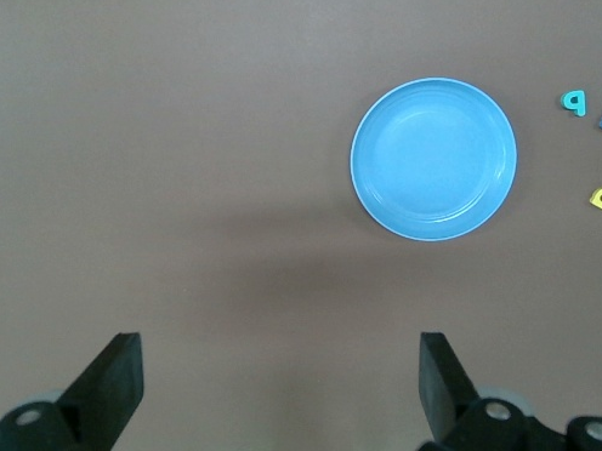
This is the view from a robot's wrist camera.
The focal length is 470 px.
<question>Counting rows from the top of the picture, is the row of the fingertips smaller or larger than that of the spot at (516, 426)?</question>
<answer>smaller</answer>
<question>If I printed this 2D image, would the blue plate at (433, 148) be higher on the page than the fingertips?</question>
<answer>yes</answer>
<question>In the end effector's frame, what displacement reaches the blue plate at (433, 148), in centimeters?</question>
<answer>15.8cm to the right / 4.7cm up / 41.6cm forward</answer>
